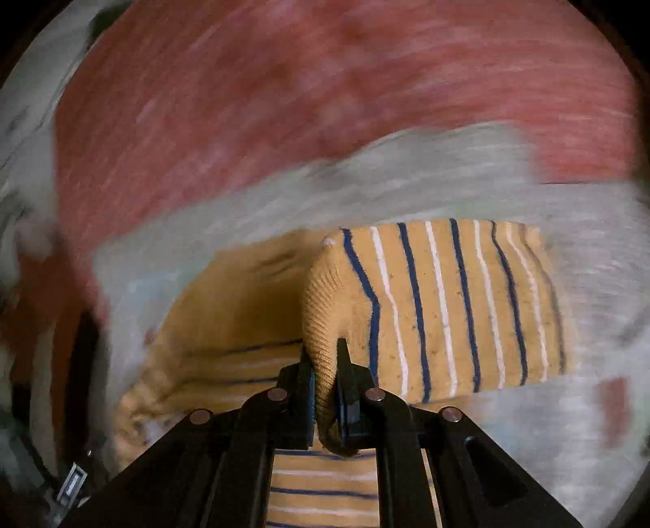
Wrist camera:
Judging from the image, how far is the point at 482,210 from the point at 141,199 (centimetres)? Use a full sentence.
The point at 482,210 and the point at 141,199 are 52.6 cm apart.
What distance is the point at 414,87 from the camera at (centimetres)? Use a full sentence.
The distance between the lens and the point at 414,87 is 20.8 cm.
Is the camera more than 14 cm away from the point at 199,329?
yes
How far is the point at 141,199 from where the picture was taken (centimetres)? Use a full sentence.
The depth of the point at 141,199 is 33.9 cm.
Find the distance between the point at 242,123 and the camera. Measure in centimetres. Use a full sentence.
The depth of the point at 242,123 is 25.8 cm.
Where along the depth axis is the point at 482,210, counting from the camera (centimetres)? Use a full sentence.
In camera coordinates, the point at 482,210 has a depth of 26.3 cm.
